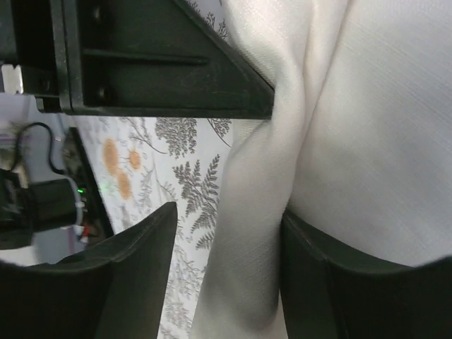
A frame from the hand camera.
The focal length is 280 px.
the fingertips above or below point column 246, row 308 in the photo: Above
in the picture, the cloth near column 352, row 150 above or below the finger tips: Above
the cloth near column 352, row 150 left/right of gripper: Right
